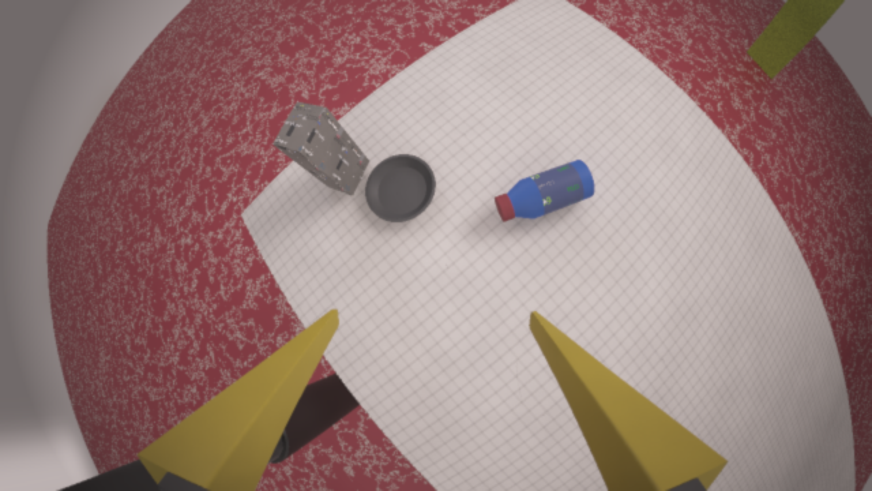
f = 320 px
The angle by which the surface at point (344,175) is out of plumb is 0°.
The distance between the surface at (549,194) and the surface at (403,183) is 0.18 m.
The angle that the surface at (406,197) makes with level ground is 0°.
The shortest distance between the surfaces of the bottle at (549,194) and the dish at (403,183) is 0.07 m.
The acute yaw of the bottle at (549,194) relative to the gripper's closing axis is 20°.
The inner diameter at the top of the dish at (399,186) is 0.08 m.
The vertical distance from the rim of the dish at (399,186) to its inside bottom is 0.01 m.
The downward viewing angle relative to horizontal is 77°.
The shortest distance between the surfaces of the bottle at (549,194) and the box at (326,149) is 0.17 m.
